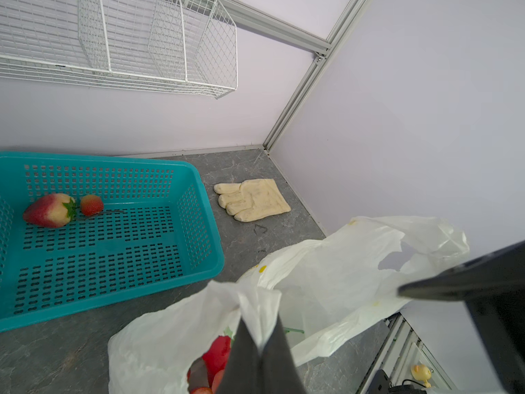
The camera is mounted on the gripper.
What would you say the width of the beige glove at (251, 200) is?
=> 0.136 m
